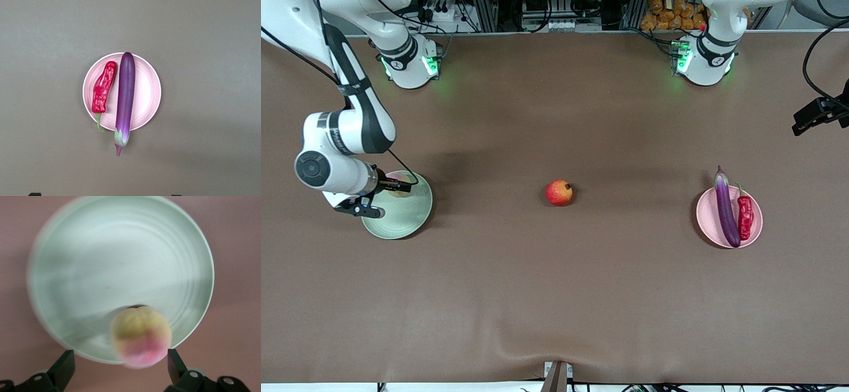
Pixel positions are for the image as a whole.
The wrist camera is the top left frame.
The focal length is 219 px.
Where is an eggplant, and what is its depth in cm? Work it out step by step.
Position in the image: (124, 96)
Edges: (121, 150), (129, 52)
Apparent size = sqrt((129 - 121)^2 + (150 - 52)^2) = 98 px
Physical size ≈ 23.6 cm
Depth = focal length * physical size / apparent size = 219 * 23.6 / 98 = 52.7 cm
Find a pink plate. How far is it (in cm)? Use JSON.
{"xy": [149, 94], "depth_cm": 56.3}
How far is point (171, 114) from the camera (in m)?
0.581
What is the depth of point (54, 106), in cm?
59.0
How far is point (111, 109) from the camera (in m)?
0.581
